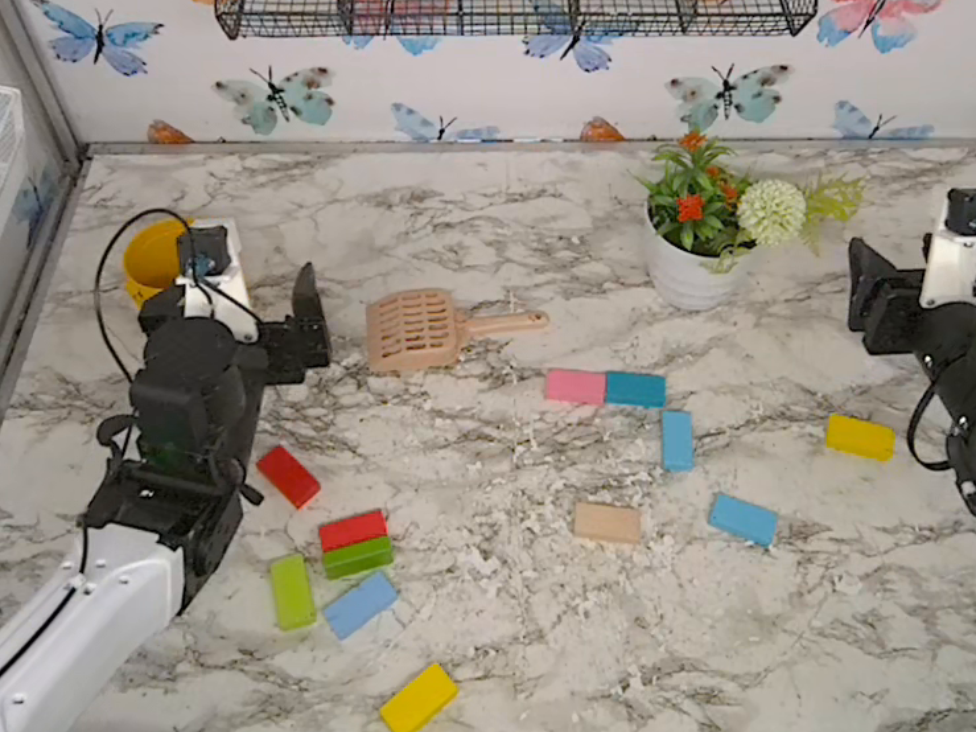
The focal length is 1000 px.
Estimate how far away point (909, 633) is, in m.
0.866
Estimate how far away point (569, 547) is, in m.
0.914
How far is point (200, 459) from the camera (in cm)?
63.0
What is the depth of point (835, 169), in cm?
121.6
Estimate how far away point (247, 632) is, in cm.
86.6
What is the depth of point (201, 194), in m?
1.192
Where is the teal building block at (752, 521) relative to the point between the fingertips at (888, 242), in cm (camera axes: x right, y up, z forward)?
-9.3, -25.7, 8.3
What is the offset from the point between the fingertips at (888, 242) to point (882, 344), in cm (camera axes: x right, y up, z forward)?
-3.0, -7.9, -6.6
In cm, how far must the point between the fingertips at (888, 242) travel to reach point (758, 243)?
15.2
